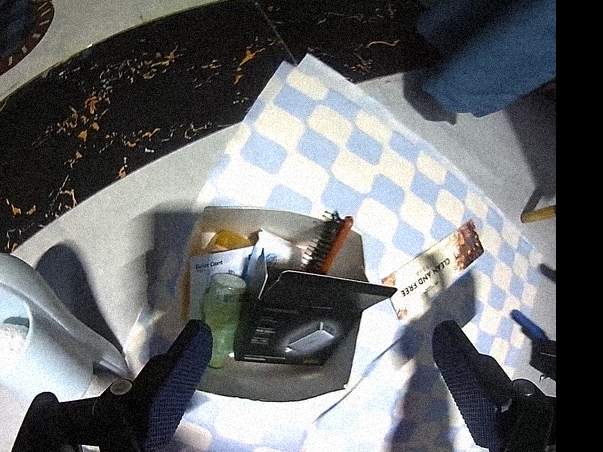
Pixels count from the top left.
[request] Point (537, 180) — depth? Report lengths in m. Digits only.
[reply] 0.621
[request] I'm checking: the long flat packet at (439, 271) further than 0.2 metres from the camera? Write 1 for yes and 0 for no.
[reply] 1
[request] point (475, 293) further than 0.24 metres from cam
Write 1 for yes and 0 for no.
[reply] 1
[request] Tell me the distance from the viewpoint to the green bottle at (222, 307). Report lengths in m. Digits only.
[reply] 0.286
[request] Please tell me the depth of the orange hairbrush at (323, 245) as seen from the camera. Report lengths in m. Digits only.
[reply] 0.297
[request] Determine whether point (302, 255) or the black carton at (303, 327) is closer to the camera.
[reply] black carton at (303, 327)
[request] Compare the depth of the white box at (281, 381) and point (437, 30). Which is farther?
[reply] point (437, 30)
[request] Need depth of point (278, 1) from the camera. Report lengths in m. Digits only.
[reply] 0.497
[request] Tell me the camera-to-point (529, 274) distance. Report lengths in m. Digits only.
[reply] 0.555
